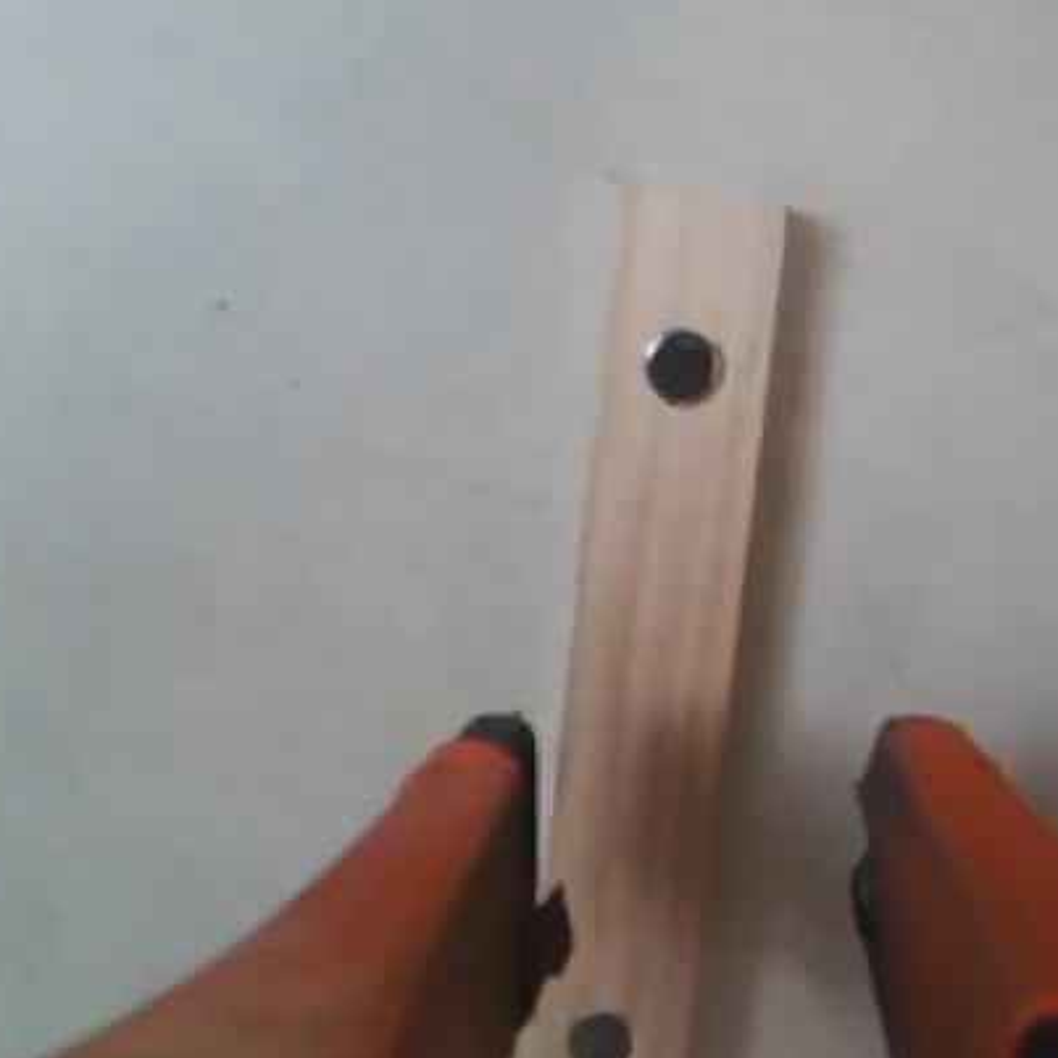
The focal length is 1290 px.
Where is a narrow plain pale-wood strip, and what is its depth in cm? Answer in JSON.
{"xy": [664, 546], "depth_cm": 13.0}
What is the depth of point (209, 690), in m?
0.14
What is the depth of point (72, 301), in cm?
13.7
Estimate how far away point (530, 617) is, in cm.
14.2
